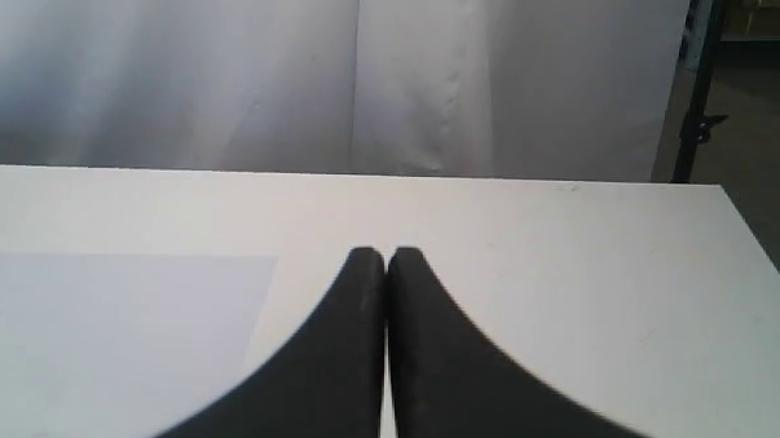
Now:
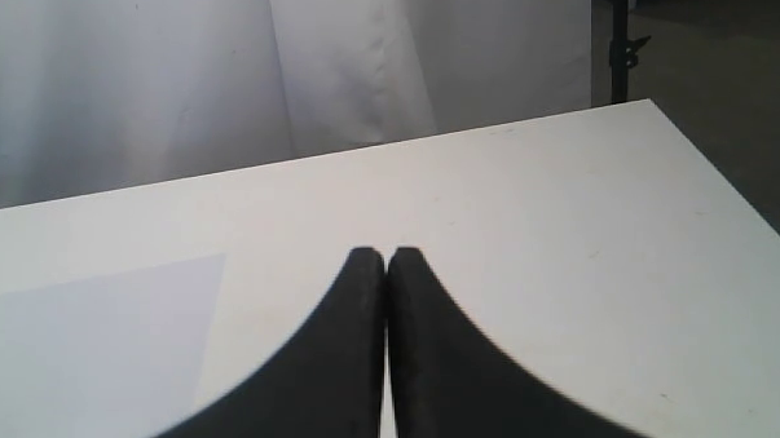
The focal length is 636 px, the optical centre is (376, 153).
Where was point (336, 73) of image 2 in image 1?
[408, 96]
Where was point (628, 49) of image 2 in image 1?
[702, 124]
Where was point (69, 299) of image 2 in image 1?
[123, 276]
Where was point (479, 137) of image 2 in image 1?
[541, 192]
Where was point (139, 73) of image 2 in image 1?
[219, 61]
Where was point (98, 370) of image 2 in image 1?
[143, 355]
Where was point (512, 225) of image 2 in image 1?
[565, 293]
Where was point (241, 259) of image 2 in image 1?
[291, 270]
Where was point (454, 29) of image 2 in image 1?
[531, 73]
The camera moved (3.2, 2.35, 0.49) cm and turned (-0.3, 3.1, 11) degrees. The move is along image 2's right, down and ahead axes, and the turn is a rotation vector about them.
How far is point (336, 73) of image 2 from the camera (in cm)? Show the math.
Same point in image 1: (408, 96)
Lens distortion: small
With the camera's turn undone = (408, 96) rotated by (0.3, -3.1, -11) degrees = (362, 91)
Shift in x = 362 - 336 = 26 px
Pixels from centre = 362 - 376 = -14 px
Depth = (focal length * move right - pixels from centre * move ahead) / shift = (636 * 3.2 - (-14) * 0.49) / 26 = (2035.2 - (-6.86)) / 26 = 2042.06 / 26 = 78.5 cm
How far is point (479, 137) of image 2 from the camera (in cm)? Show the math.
Same point in image 1: (541, 192)
Lens distortion: small
With the camera's turn undone = (541, 192) rotated by (0.3, -3.1, -11) degrees = (509, 160)
Shift in x = 509 - 479 = 30 px
Pixels from centre = 509 - 376 = 133 px
Depth = (focal length * move right - pixels from centre * move ahead) / shift = (636 * 3.2 - 133 * 0.49) / 30 = (2035.2 - 65.17) / 30 = 1970.03 / 30 = 65.7 cm
